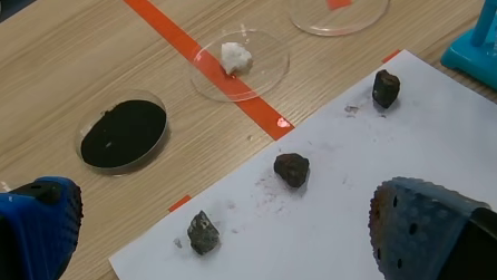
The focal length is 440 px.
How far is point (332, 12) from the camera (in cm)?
41.2
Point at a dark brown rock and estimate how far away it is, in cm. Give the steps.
Pixel: (290, 166)
Endpoints: (275, 159), (306, 177)
Apparent size = √((306 - 275)² + (177 - 159)²) = 36 px
Physical size ≈ 2.6 cm
Depth = focal length × physical size / apparent size = 440 × 2.6 / 36 = 31.8 cm
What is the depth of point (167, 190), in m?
0.36
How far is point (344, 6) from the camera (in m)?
0.41
